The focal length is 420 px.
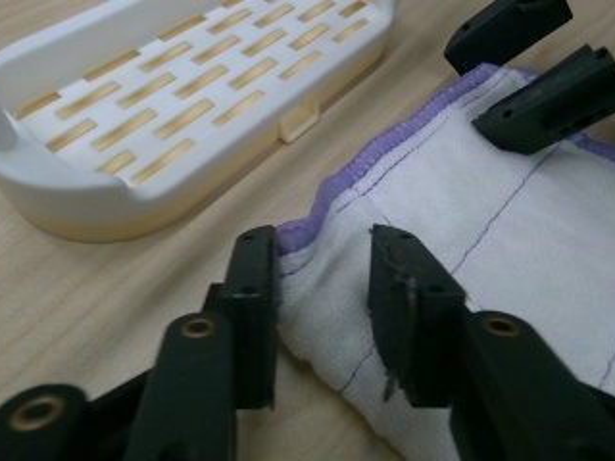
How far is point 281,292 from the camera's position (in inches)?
3.65

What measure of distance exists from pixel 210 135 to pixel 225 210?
23mm

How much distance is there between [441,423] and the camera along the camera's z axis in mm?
83

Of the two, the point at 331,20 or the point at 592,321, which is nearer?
the point at 592,321

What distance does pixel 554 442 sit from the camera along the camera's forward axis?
1.89 inches

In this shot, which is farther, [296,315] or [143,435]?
[296,315]

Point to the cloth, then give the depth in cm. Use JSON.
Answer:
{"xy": [544, 252], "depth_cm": 11.3}

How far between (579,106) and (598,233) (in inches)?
1.56

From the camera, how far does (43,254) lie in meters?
0.112

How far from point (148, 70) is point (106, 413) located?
115mm

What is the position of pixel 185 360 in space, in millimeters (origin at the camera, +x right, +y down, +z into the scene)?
(-18, 19, 60)

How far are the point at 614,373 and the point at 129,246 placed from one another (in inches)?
4.92

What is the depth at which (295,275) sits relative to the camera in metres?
0.098

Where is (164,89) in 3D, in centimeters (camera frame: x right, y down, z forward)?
(-4.7, -4.6, 13.4)

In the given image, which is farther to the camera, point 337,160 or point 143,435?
point 337,160

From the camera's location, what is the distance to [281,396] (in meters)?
0.102

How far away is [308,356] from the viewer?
0.090m

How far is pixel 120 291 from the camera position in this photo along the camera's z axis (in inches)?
4.33
